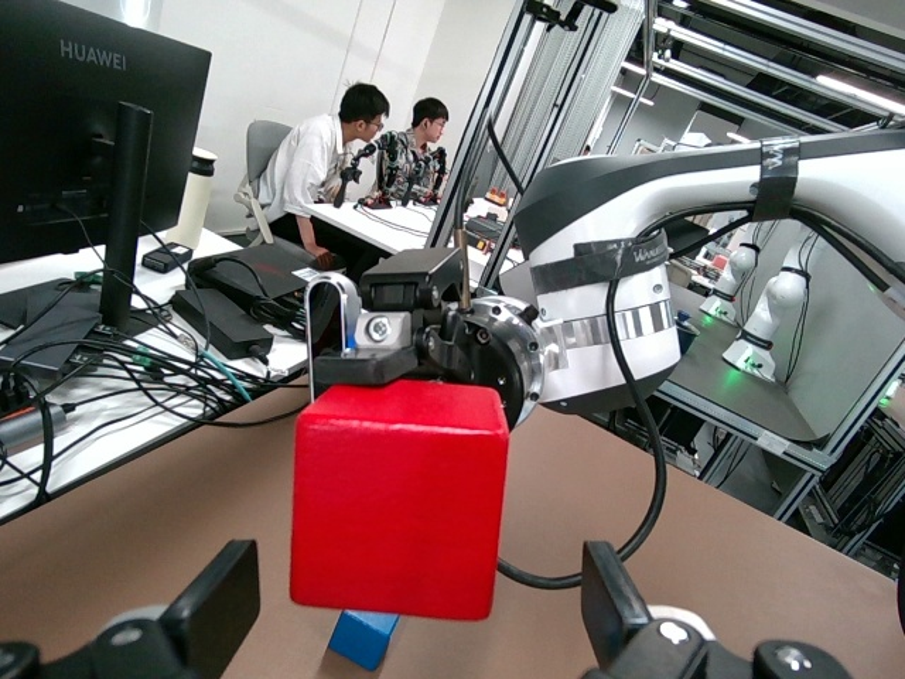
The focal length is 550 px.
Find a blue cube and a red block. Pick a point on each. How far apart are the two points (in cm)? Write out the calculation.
Blue cube: pixel (364, 637), depth ≈ 49.8 cm
Red block: pixel (399, 495), depth ≈ 18.7 cm
Difference across the image ≈ 22.5 cm
Depth difference = 49.8 - 18.7 = 31.1 cm
Distance = √(difference across the image² + depth difference²) = √(22.5² + 31.1²) = 38.4 cm
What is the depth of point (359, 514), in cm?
18.8
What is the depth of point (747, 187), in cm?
33.9
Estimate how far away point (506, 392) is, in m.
0.34
